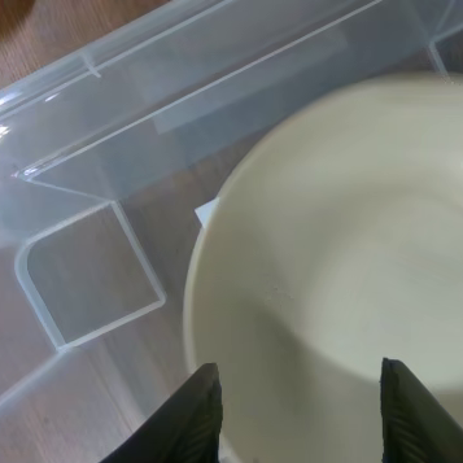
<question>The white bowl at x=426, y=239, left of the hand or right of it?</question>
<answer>right</answer>
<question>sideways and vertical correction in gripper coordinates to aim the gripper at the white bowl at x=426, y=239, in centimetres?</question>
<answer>7.5 cm to the right, 3.0 cm down</answer>
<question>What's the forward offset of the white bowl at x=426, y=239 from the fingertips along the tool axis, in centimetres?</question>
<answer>14.1 cm</answer>
